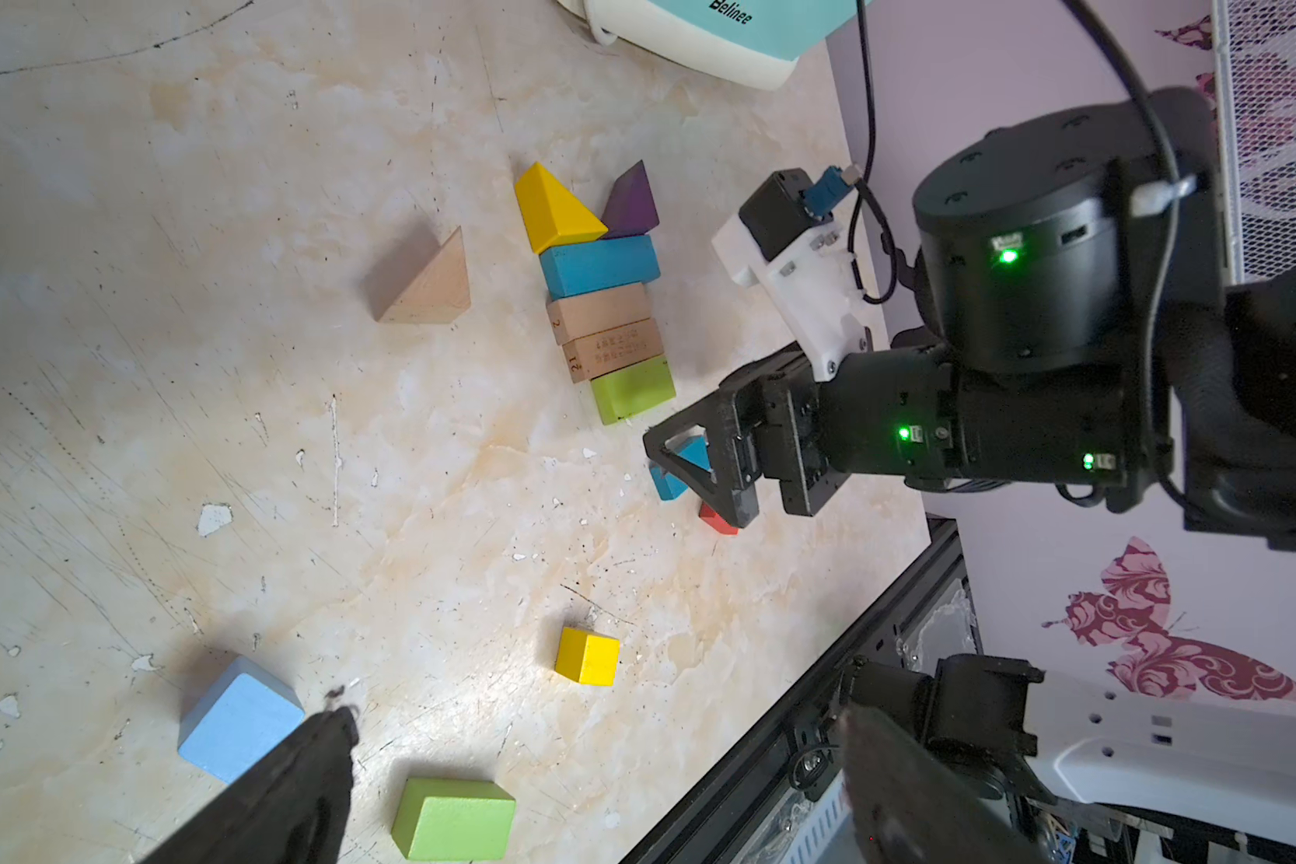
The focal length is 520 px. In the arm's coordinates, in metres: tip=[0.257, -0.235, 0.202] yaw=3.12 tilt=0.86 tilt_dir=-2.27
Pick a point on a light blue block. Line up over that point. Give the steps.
Light blue block: at (241, 720)
Spot straight below the gripper: (348, 619)
Error right in the image: about -0.041 m
Error up in the image: about -0.027 m
Image right, in the arm's axes = (cos(yaw), sin(yaw)) = (cos(3.12), sin(3.12)) = (-1.000, 0.022)
Image up, in the arm's axes = (-sin(yaw), cos(yaw)) = (-0.022, -1.000)
Move = error right * image right + error up * image up = -0.041 * (-1.000, 0.022) + (-0.027) * (-0.022, -1.000) = (0.042, 0.026) m
Goal = tip + move = (0.257, -0.235) + (0.042, 0.026) = (0.299, -0.209) m
Length of the move = sqrt(0.042^2 + 0.026^2) = 0.049 m
Lined up before the move (within 0.02 m)? 0.049 >= 0.02, so no
